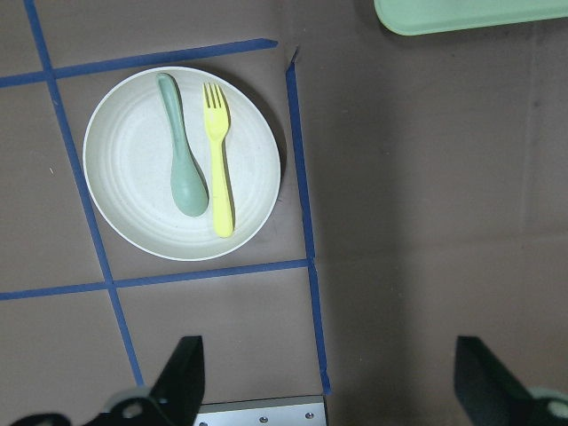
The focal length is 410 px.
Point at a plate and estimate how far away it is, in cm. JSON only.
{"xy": [127, 145], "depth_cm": 43.5}
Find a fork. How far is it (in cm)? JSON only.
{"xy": [216, 113], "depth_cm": 41.8}
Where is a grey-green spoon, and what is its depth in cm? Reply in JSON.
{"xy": [186, 181], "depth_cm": 43.6}
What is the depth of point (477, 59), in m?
0.41
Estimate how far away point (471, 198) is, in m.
0.45
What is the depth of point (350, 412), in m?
0.55
